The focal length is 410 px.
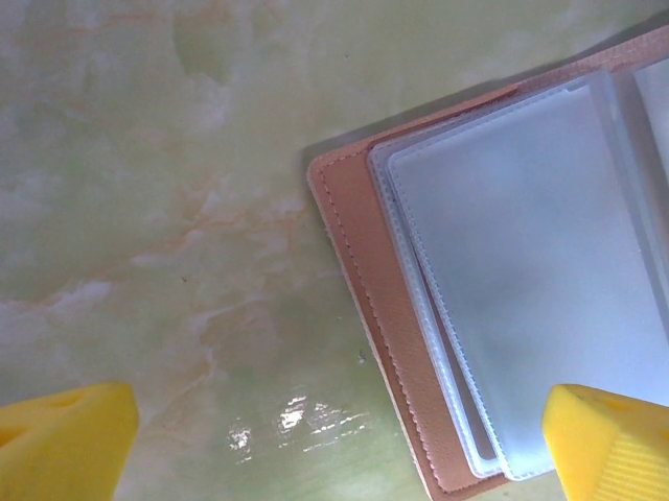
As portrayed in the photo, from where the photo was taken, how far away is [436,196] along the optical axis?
104mm

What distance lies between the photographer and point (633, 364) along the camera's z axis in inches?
4.42

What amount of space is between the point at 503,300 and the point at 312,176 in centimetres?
6.1

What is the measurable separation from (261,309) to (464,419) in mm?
66

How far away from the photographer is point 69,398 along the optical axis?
0.080 metres

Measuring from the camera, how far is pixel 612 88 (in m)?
0.104

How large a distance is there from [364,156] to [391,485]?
9.7 centimetres

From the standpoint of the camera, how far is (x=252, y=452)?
119 millimetres

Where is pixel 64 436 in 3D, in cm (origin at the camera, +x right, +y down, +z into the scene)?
(-4.7, 3.3, 7.1)

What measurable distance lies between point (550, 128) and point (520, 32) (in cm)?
2.9

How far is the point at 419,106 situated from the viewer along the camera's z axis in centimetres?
11.1

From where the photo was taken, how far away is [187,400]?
0.117 m

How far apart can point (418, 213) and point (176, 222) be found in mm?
65

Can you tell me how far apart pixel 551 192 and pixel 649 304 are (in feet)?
0.138

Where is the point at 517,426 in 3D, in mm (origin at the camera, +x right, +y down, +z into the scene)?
(52, 50, 115)

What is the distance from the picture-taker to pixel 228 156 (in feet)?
0.361

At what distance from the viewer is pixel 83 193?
110 millimetres

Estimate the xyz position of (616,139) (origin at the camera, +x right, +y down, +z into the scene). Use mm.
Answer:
(73, -29, 105)
